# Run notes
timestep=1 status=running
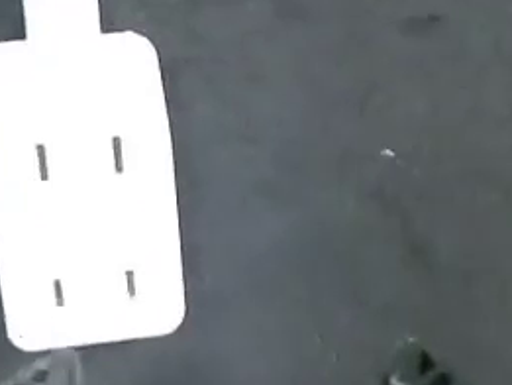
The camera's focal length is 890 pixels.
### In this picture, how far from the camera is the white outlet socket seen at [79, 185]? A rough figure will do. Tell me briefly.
Somewhere near 14 centimetres.

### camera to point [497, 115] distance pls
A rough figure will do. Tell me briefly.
18 centimetres from the camera.

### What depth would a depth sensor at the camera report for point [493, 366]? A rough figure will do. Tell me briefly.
Somewhere near 19 centimetres.

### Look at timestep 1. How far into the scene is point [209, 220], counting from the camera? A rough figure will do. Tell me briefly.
About 17 centimetres.

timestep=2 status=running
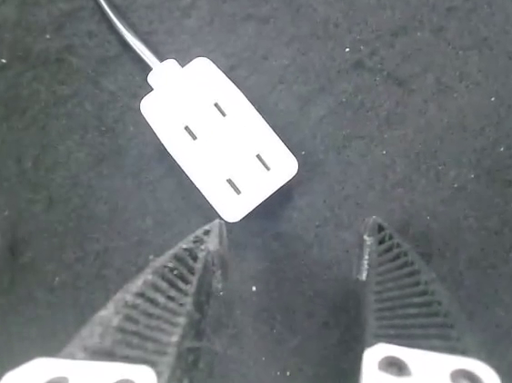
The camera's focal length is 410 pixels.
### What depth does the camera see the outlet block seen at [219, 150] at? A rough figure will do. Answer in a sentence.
Its depth is about 13 centimetres.

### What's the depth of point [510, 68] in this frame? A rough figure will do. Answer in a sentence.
Point [510, 68] sits about 15 centimetres away.

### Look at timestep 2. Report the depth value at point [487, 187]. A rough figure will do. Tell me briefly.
Around 15 centimetres.

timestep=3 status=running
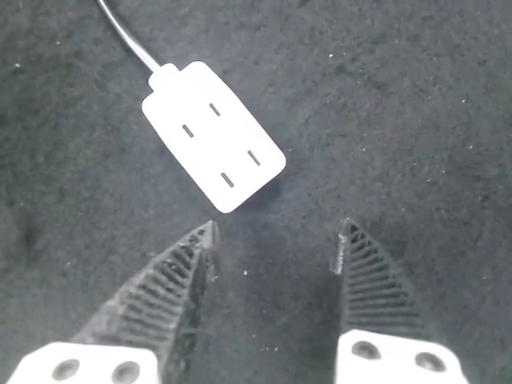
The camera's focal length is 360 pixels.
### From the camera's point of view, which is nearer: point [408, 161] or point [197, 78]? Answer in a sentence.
Pretty sure it's point [197, 78].

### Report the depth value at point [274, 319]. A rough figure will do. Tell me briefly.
15 centimetres, roughly.

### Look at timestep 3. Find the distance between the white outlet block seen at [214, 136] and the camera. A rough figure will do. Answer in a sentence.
Its depth is about 12 centimetres.

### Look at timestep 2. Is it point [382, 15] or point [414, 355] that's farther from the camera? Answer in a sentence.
It's point [382, 15].

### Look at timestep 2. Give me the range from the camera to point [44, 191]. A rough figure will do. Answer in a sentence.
I'd estimate 14 centimetres.

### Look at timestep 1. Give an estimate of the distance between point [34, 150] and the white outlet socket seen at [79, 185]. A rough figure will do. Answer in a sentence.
I'd say 1 centimetre.

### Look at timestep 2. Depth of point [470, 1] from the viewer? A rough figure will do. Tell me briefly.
15 centimetres, roughly.

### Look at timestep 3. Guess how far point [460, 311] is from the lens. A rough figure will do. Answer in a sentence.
The camera is 15 centimetres from point [460, 311].

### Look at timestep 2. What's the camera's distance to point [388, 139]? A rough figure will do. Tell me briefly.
Somewhere near 15 centimetres.

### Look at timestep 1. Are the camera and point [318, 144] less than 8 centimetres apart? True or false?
false

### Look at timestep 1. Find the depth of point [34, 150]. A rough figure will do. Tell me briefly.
14 centimetres or so.

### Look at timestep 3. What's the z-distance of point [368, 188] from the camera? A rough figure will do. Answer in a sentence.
It's roughly 15 centimetres from the lens.

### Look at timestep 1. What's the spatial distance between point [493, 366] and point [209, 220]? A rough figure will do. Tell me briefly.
roughly 7 centimetres

